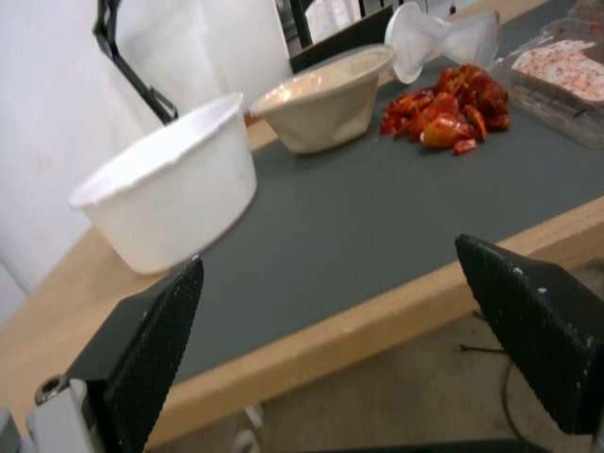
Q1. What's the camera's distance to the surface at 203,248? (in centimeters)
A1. I'd say 38.0 cm.

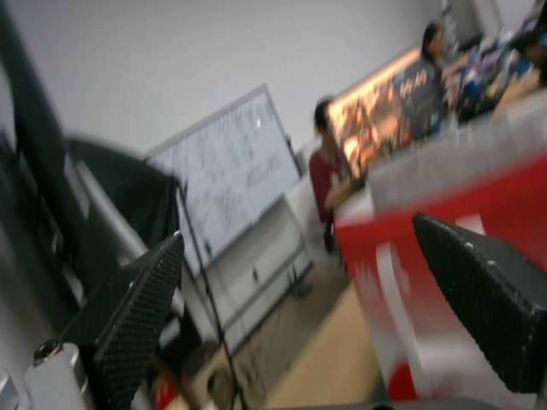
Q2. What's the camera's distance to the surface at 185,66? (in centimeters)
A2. I'd say 241.1 cm.

